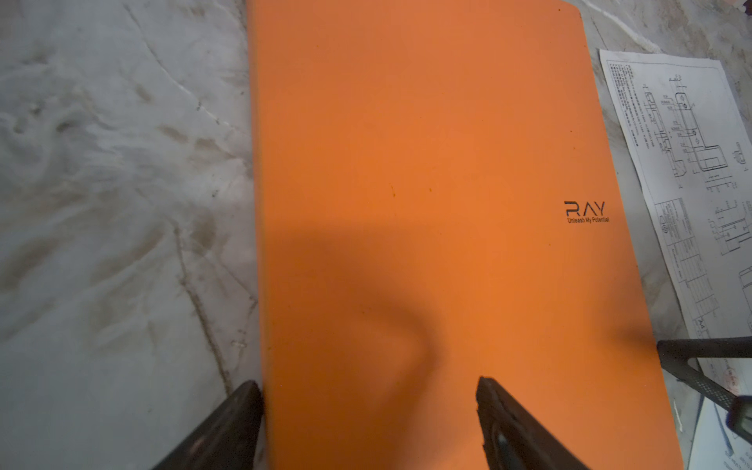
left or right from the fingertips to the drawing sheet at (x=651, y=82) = right
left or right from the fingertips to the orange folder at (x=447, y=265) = right
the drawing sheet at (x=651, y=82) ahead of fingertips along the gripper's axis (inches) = 8.0
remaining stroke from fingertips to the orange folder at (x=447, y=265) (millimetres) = 41
